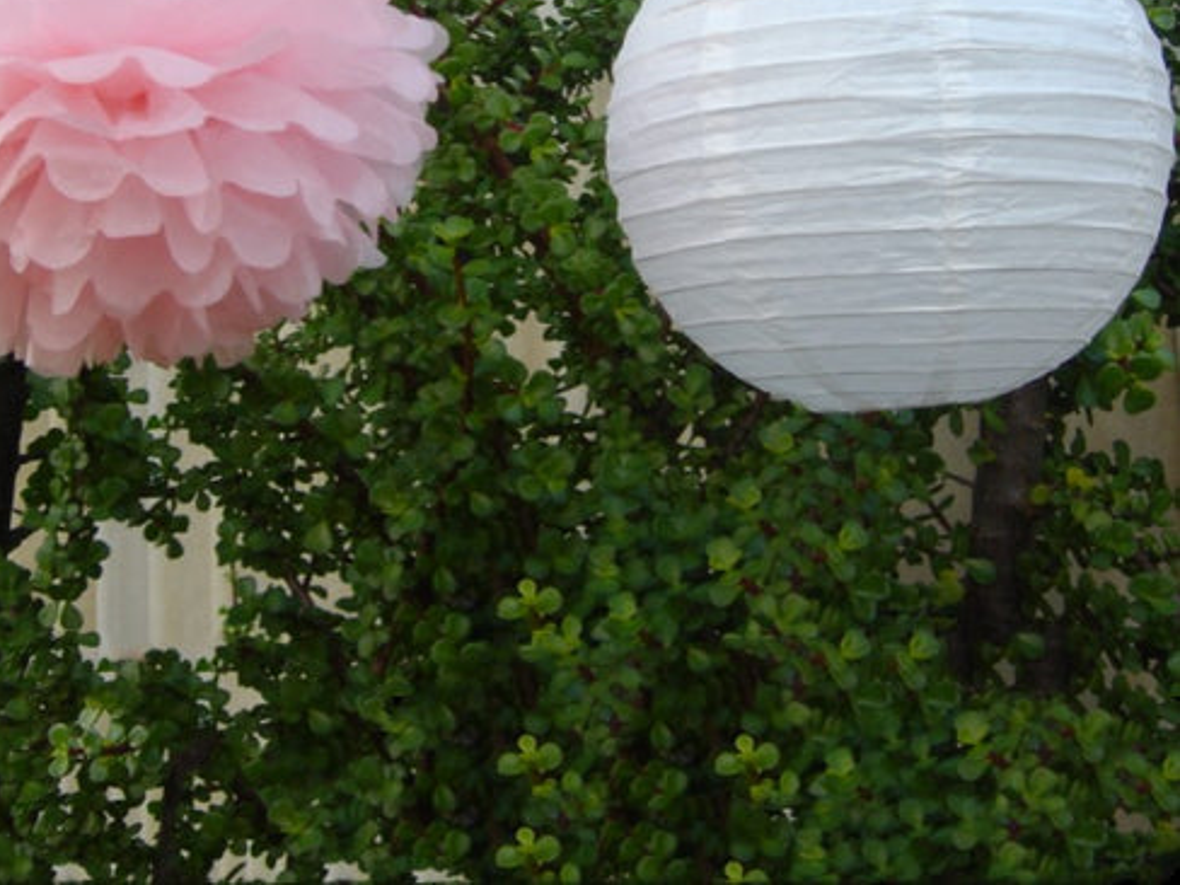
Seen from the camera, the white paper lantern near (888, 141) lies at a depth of 146 cm.
